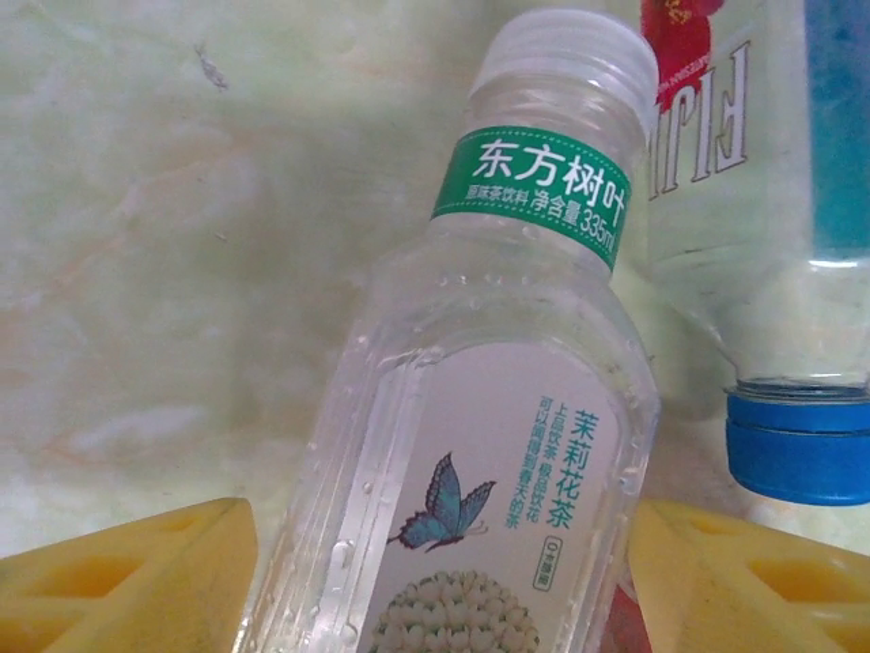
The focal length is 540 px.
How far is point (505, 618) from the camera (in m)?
0.076
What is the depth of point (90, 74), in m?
0.127
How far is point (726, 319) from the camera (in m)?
0.118
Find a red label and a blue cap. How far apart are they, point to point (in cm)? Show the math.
Red label: at (674, 26), depth: about 12.2 cm
Blue cap: at (798, 441), depth: about 11.1 cm
Difference in the image plane: about 9.6 cm
Depth difference = 12.2 - 11.1 = 1.1 cm
Straight-line distance = sqrt(difference in the image plane^2 + depth difference^2) = sqrt(9.6^2 + 1.1^2) = 9.7 cm
